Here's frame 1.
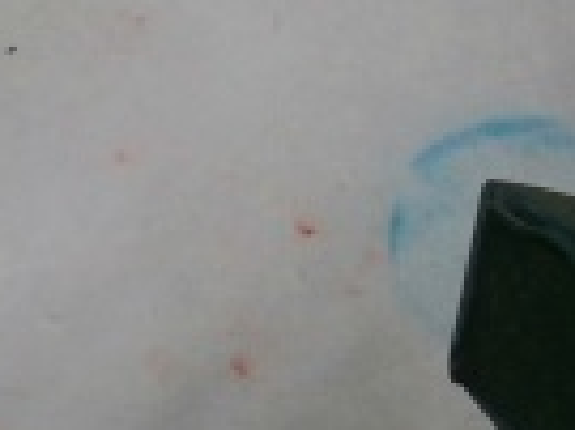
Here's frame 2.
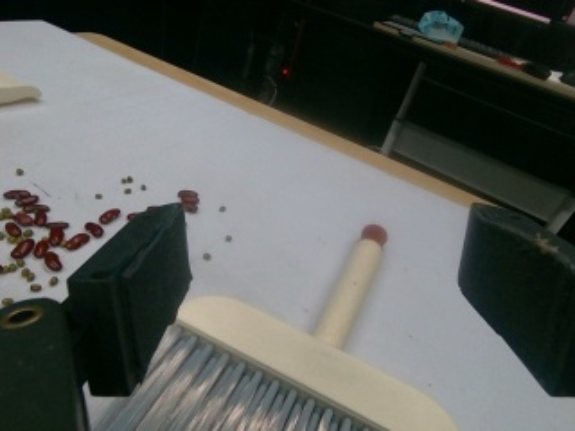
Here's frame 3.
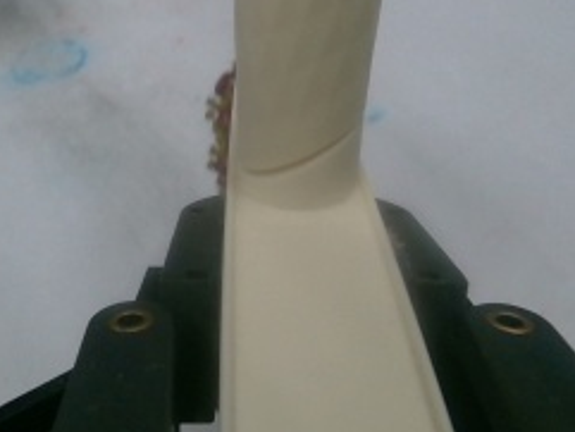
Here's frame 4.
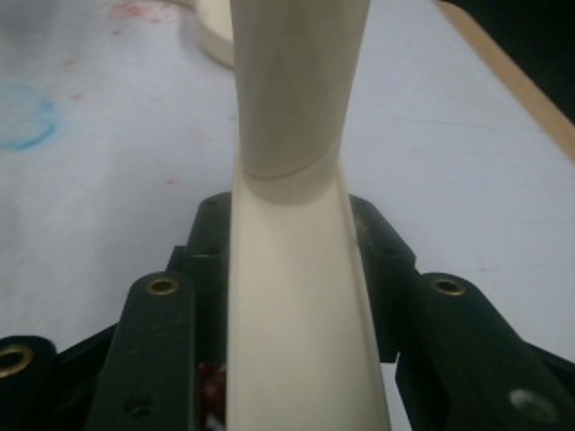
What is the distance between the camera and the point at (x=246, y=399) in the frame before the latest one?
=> 2.7 inches.
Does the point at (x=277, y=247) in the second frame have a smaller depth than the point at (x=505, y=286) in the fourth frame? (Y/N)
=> N.
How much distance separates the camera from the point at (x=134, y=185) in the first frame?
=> 7.2 inches.
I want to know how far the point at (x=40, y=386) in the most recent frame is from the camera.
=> 2.0 inches.
